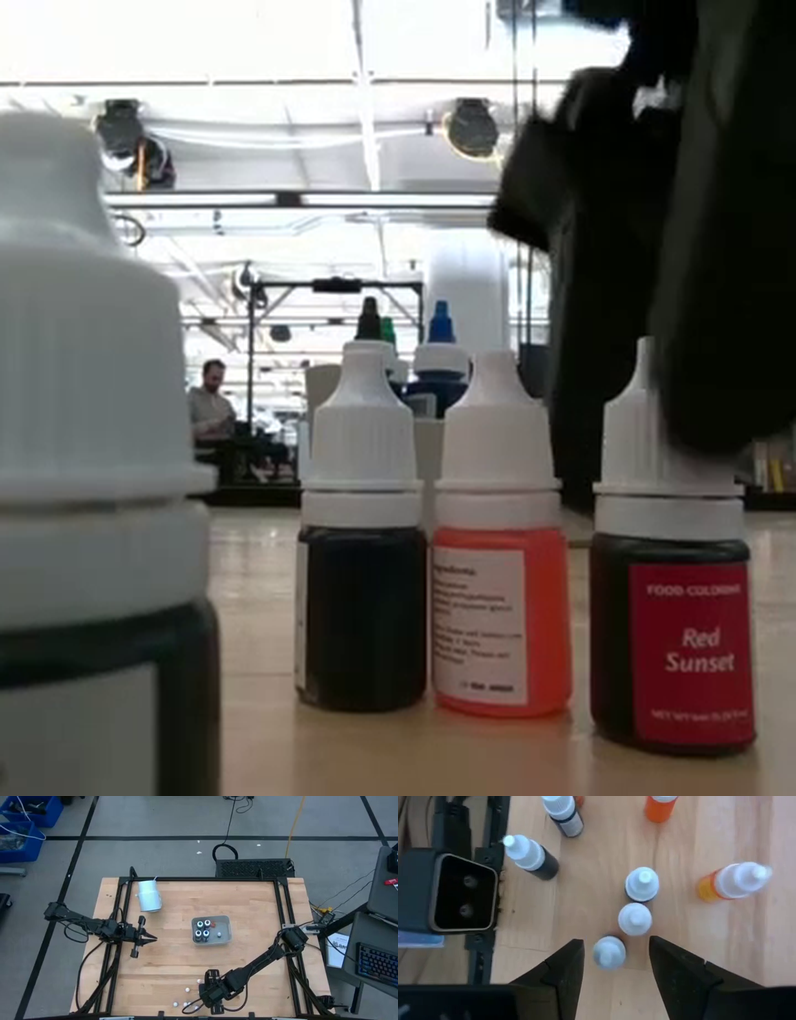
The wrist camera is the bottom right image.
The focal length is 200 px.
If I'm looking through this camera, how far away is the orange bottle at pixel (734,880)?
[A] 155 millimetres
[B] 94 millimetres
B
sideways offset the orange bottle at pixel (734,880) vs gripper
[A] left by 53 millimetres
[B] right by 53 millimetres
B
